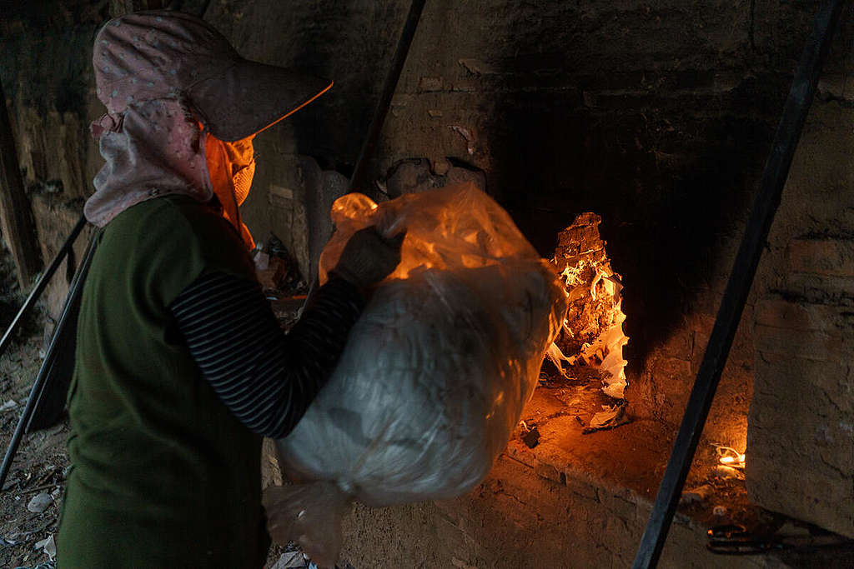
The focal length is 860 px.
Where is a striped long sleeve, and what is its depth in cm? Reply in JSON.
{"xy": [263, 347], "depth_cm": 102.2}
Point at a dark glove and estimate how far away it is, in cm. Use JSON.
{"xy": [369, 257], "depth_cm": 118.6}
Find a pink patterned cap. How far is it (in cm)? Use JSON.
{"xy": [194, 73], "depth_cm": 114.0}
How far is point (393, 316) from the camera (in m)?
1.17
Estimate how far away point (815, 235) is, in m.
1.37
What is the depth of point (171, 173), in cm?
111.9
